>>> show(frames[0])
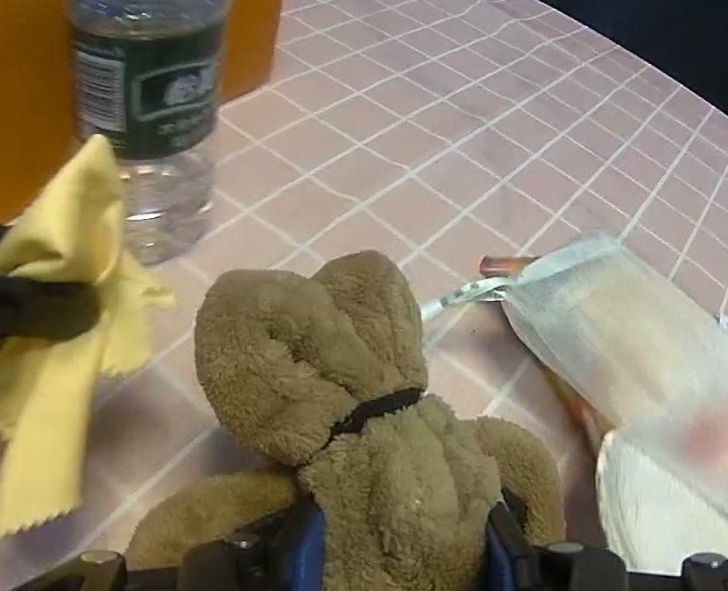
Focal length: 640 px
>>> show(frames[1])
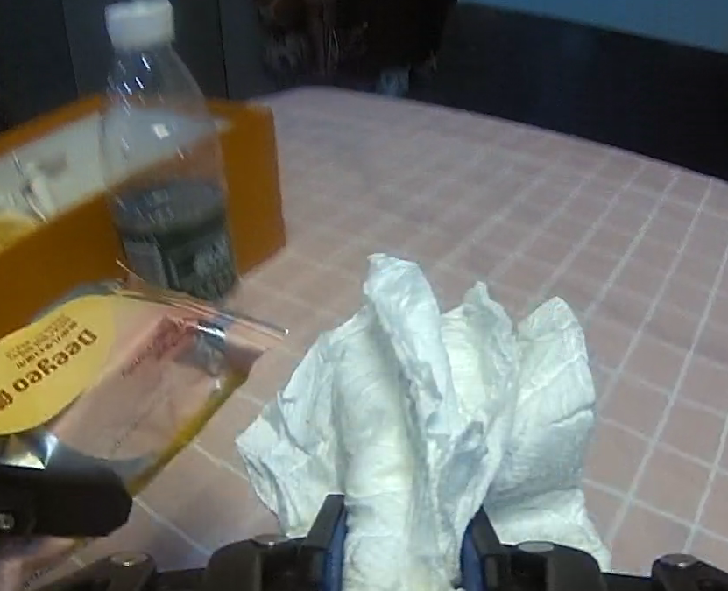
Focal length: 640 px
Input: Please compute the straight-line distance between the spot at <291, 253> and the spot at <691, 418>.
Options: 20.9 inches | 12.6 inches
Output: 12.6 inches
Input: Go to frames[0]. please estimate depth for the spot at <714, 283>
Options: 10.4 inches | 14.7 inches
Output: 14.7 inches
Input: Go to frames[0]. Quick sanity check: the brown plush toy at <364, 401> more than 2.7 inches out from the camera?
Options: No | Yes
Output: Yes
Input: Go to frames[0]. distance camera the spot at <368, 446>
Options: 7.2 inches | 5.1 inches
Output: 5.1 inches
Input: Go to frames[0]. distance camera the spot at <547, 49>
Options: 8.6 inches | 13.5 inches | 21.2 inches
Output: 21.2 inches
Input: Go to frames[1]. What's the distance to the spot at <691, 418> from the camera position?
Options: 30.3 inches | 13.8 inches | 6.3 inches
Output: 13.8 inches
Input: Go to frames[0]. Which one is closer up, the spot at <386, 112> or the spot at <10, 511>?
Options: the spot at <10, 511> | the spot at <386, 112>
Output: the spot at <10, 511>
